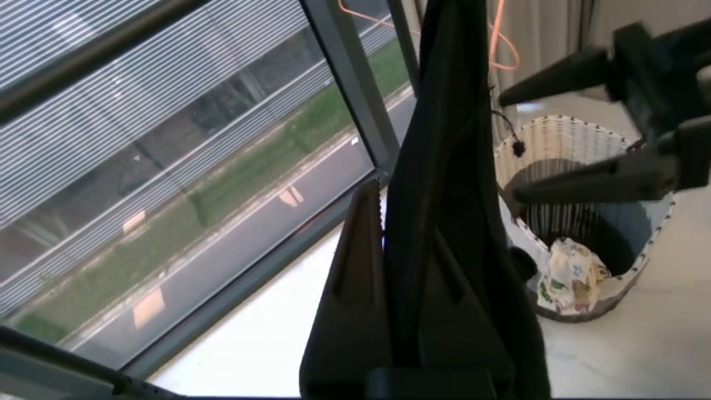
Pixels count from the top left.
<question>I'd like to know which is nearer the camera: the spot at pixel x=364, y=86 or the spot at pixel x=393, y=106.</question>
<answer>the spot at pixel x=364, y=86</answer>
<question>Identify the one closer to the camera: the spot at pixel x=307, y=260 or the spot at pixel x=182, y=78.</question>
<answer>the spot at pixel x=182, y=78</answer>
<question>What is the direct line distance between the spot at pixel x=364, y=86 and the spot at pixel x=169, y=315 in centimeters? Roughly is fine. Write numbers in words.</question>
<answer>one hundred twenty-one centimetres</answer>
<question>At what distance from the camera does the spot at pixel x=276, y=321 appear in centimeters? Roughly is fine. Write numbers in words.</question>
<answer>one hundred thirty-five centimetres</answer>
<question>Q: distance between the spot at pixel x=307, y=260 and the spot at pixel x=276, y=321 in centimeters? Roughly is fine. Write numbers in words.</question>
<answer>twenty-six centimetres</answer>
